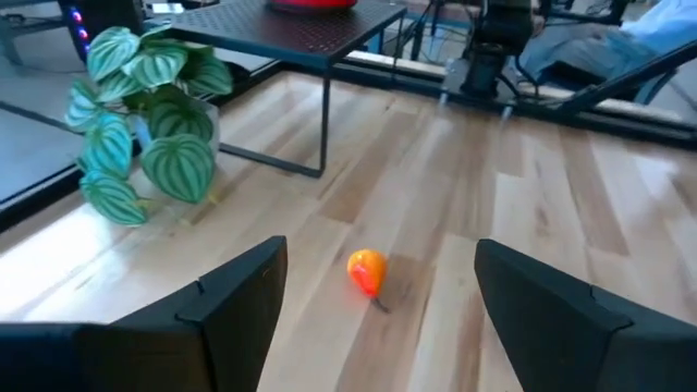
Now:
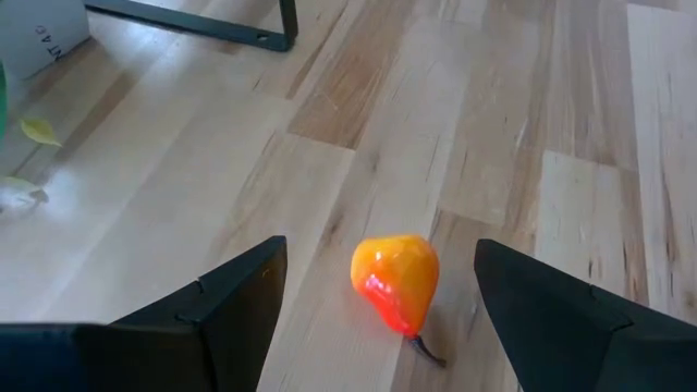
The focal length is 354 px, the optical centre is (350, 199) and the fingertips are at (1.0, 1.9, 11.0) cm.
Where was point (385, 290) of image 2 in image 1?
[362, 271]
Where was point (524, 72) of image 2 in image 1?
[440, 198]
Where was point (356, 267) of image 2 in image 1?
[349, 264]
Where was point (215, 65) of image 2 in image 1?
[280, 181]
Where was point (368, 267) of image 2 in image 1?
[355, 262]
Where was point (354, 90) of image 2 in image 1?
[353, 198]
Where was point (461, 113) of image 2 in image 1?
[405, 214]
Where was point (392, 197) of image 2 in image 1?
[368, 246]
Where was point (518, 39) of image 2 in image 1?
[439, 183]
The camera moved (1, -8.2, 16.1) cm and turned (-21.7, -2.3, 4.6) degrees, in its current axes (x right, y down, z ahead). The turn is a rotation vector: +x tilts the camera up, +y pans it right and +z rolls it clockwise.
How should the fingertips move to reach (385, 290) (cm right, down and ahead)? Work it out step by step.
Match in image 1: (362, 271)
Lens distortion: small
With the camera's turn undone = (362, 271) rotated by (21.7, 2.3, -4.6) degrees = (377, 134)
Parallax in y = 134 - 290 = -156 px
Pixels from centre = 134 - 199 = -65 px
Depth = (focal length * move down - pixels from centre * move ahead) / parallax = (354 * (-8.2) - (-65) * 16.1) / (-156) = (-2902.8 - (-1046.5)) / (-156) = -1856.3 / (-156) = 11.9 cm
Right of the camera = (x - centre x) * depth / focal length = (385 - 350) * 11.9 / 354 = 1.2 cm
Down from the camera = (y - centre y) * depth / focal length = (290 - 199) * 11.9 / 354 = 3.1 cm
Offset = (right, down, depth) - fingertips = (1.2, 3.1, 11.9) - (1.0, 1.9, 11.0) = (0.2, 1.2, 0.9) cm
Between the fingers? maybe
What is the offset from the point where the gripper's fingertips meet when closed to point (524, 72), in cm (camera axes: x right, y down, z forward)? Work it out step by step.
Match in image 1: (440, 198)
Lens distortion: small
With the camera's turn undone = (440, 198) rotated by (21.7, 2.3, -4.6) degrees = (457, 47)
Parallax in x = 457 - 524 = -67 px
Pixels from centre = 457 - 350 = 107 px
Depth = (focal length * move right - pixels from centre * move ahead) / parallax = (354 * 1 - 107 * 16.1) / (-67) = (354 - 1722.7) / (-67) = -1368.7 / (-67) = 20.4 cm
Right of the camera = (x - centre x) * depth / focal length = (524 - 350) * 20.4 / 354 = 10.0 cm
Down from the camera = (y - centre y) * depth / focal length = (72 - 199) * 20.4 / 354 = -7.3 cm
Offset = (right, down, depth) - fingertips = (10.0, -7.3, 20.4) - (1.0, 1.9, 11.0) = (9.0, -9.2, 9.4) cm
Between the fingers? no
